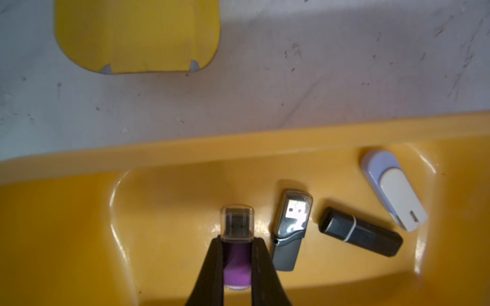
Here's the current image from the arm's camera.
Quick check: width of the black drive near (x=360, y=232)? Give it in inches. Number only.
0.7
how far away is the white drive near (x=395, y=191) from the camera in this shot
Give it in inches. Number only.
4.2
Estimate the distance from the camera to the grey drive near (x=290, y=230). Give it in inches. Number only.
4.4
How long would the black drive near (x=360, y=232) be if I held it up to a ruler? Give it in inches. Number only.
2.2
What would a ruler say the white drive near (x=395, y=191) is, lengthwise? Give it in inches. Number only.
2.3
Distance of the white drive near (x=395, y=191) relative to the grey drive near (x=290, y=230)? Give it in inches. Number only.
2.7
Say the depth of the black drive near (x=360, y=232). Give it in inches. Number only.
4.4
